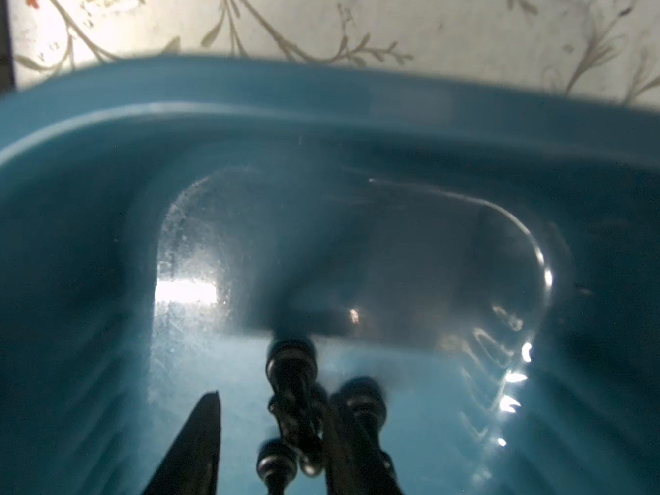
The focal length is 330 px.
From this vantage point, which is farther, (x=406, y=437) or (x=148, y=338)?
(x=406, y=437)

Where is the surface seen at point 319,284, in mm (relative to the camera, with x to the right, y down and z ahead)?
(-5, 11, 111)

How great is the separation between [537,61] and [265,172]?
8.1 centimetres

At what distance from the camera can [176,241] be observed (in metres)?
0.099

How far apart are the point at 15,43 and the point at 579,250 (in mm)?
173

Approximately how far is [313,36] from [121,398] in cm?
12.7

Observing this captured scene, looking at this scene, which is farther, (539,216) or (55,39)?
(539,216)

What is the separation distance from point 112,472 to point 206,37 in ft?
0.467

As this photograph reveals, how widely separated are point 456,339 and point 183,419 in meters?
0.103

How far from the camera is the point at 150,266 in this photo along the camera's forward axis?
0.099 metres

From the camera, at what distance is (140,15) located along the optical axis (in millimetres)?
80

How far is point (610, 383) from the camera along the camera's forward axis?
11.1cm

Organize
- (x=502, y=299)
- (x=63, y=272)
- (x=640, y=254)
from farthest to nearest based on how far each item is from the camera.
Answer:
(x=502, y=299) → (x=640, y=254) → (x=63, y=272)

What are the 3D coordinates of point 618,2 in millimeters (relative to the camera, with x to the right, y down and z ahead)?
(75, -61, 98)

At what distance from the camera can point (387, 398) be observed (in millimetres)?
130

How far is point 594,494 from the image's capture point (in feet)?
0.372

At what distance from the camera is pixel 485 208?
10.8cm

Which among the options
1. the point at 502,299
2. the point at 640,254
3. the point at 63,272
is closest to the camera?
the point at 63,272

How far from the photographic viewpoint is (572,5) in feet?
0.317

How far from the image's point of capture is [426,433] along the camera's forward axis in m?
0.137

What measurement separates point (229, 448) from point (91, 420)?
5.4 centimetres

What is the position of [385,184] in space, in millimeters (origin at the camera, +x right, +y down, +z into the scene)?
(15, -18, 102)
